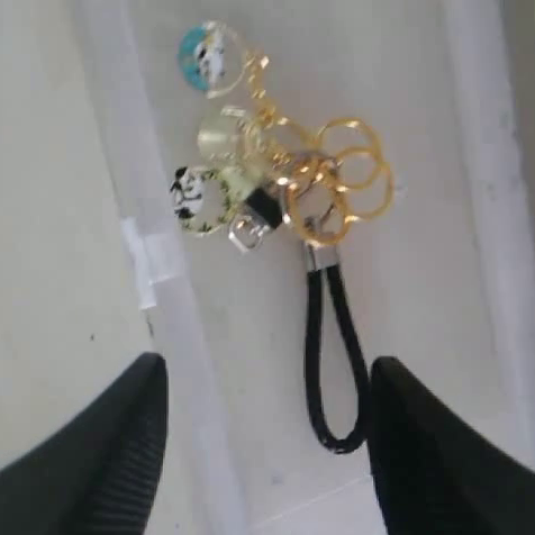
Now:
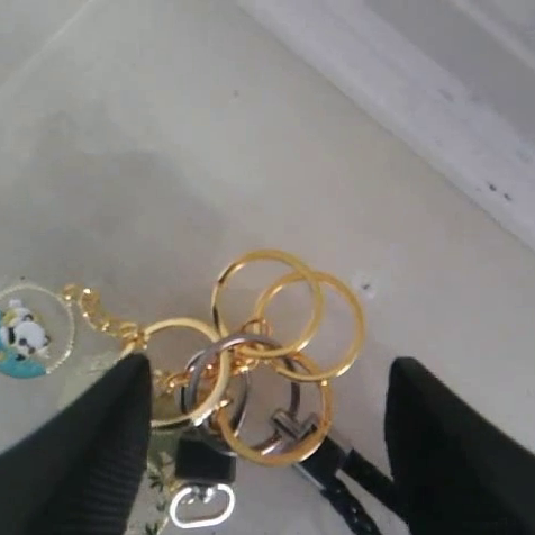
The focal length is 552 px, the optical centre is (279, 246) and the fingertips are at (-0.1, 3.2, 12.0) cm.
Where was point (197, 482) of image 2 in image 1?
[256, 215]
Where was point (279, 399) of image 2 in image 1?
[320, 210]
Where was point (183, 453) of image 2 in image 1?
[254, 196]
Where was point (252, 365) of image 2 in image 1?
[321, 181]
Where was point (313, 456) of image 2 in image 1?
[318, 249]
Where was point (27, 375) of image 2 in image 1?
[195, 85]
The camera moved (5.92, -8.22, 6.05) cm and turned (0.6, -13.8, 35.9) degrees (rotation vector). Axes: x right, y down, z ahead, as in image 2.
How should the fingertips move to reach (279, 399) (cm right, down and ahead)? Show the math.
Match in image 1: (320, 210)
Lens distortion: small
Without the rotation = (320, 210) rotated by (-0.6, 13.8, -35.9) degrees = (421, 155)
Shift in y = 155 − 399 = -244 px
Pixels from centre = 155 − 246 = -91 px
Depth = (focal length × move down − pixels from centre × move ahead) ÷ shift = (552 × (-8.22) − (-91) × 6.05) ÷ (-244) = (-4537.44 − (-550.55)) ÷ (-244) = -3986.89 ÷ (-244) = 16.3 cm
Right of the camera = (x − centre x) × depth ÷ focal length = (279 − 279) × 16.3 ÷ 552 = 0.0 cm
Down from the camera = (y − centre y) × depth ÷ focal length = (399 − 246) × 16.3 ÷ 552 = 4.5 cm
Offset = (right, down, depth) − fingertips = (0.0, 4.5, 16.3) − (-0.1, 3.2, 12.0) = (0.1, 1.3, 4.3) cm
Is that point where the fingertips would close? no
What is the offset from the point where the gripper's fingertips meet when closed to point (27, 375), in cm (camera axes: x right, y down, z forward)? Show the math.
Match in image 1: (195, 85)
Lens distortion: small
Without the rotation = (195, 85) rotated by (-0.6, 13.8, -35.9) degrees = (246, 133)
Shift in y = 133 − 375 = -242 px
Pixels from centre = 133 − 246 = -113 px
Depth = (focal length × move down − pixels from centre × move ahead) ÷ shift = (552 × (-8.22) − (-113) × 6.05) ÷ (-242) = (-4537.44 − (-683.65)) ÷ (-242) = -3853.79 ÷ (-242) = 15.9 cm
Right of the camera = (x − centre x) × depth ÷ focal length = (27 − 279) × 15.9 ÷ 552 = -7.3 cm
Down from the camera = (y − centre y) × depth ÷ focal length = (375 − 246) × 15.9 ÷ 552 = 3.7 cm
Offset = (right, down, depth) − fingertips = (-7.3, 3.7, 15.9) − (-0.1, 3.2, 12.0) = (-7.2, 0.5, 3.9) cm
Is that point where the fingertips would close? no
